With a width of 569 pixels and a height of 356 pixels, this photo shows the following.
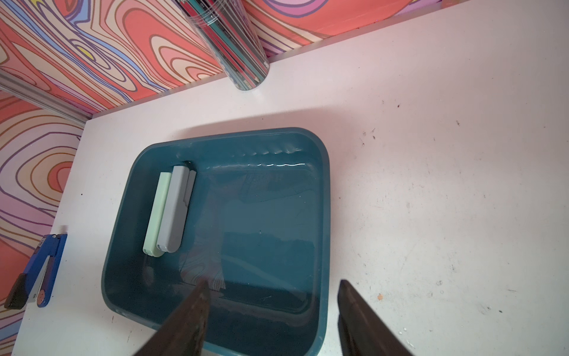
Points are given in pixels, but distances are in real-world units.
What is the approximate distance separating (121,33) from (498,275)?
695 mm

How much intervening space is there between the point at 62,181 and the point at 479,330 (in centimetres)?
96.9

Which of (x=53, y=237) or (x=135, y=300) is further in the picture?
(x=53, y=237)

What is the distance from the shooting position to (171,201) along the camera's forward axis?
356 mm

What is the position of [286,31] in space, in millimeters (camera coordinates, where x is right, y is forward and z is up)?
(20, 380, 262)

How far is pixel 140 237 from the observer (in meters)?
0.378

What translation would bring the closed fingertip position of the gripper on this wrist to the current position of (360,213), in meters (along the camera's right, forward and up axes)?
(0.113, 0.174, 0.006)

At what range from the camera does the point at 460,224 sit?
0.228 metres

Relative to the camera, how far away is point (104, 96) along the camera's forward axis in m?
0.579

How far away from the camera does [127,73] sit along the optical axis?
19.66 inches

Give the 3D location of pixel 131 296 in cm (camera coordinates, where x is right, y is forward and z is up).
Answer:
(-23.3, 31.9, -17.7)

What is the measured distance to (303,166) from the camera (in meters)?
0.317

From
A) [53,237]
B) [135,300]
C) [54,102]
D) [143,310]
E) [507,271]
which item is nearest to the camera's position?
[507,271]

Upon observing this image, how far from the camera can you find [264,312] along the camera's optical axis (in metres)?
0.276

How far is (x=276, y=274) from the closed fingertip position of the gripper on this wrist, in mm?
206

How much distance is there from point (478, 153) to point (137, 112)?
27.56 inches

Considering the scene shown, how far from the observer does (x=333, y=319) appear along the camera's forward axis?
0.246 m

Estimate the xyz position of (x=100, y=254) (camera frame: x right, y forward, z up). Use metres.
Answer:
(-0.380, 0.430, -0.153)

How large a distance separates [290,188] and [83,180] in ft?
1.924

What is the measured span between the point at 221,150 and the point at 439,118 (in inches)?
12.76

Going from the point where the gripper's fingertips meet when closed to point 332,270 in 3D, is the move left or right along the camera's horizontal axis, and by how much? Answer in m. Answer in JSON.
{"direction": "right", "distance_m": 0.074}

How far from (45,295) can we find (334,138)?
696 millimetres

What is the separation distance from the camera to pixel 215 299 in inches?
12.00

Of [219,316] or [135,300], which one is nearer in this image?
[219,316]

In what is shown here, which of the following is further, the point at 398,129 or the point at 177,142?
the point at 177,142

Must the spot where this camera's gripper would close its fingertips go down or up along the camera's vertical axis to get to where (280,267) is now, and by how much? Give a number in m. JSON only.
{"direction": "down", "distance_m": 0.069}

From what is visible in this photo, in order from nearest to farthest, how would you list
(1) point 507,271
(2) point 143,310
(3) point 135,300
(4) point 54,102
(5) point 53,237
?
(1) point 507,271, (2) point 143,310, (3) point 135,300, (5) point 53,237, (4) point 54,102
